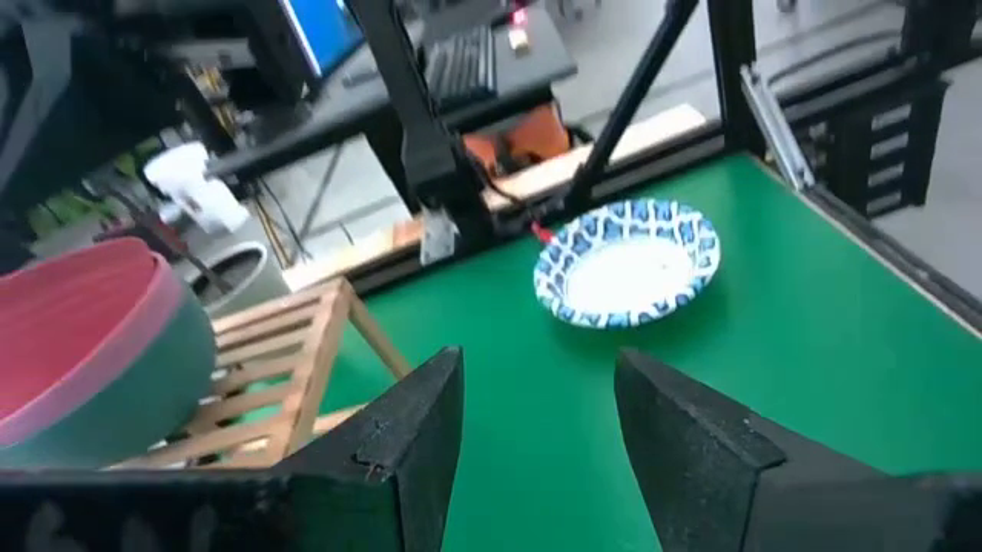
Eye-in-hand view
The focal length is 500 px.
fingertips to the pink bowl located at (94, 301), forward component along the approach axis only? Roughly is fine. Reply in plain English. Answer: Approx. 214 millimeters.
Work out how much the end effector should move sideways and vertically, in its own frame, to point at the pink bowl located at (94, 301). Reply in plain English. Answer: Shift 285 millimeters left and 73 millimeters down.
